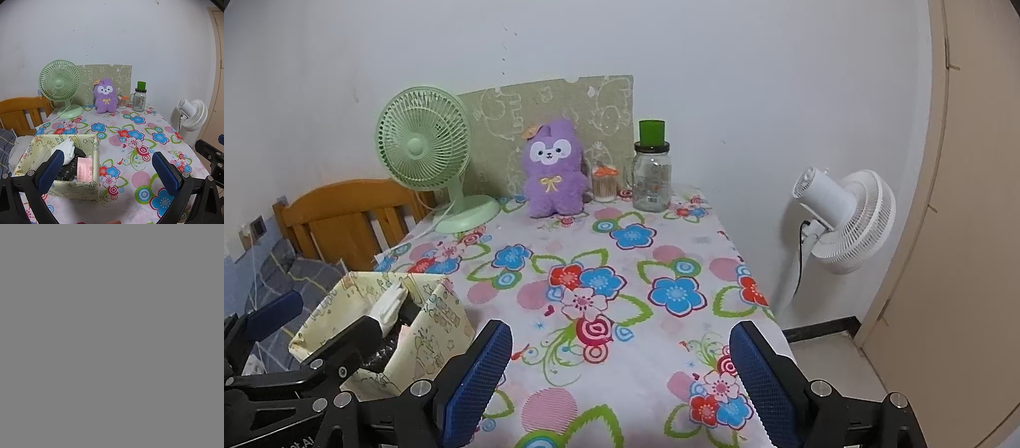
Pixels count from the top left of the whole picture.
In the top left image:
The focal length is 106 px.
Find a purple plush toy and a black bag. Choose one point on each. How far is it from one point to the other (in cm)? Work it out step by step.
Purple plush toy: pixel (105, 98), depth ≈ 60.9 cm
Black bag: pixel (67, 170), depth ≈ 22.5 cm
Difference across the image ≈ 26.5 cm
Depth difference = 60.9 - 22.5 = 38.4 cm
Distance = sqrt(difference across the image^2 + depth difference^2) = sqrt(26.5^2 + 38.4^2) = 46.7 cm
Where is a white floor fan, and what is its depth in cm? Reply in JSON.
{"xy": [192, 114], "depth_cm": 64.7}
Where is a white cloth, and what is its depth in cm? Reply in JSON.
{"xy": [69, 151], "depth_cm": 24.5}
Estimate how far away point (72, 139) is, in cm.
28.8
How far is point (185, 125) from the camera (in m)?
0.701
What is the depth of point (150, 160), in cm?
31.9
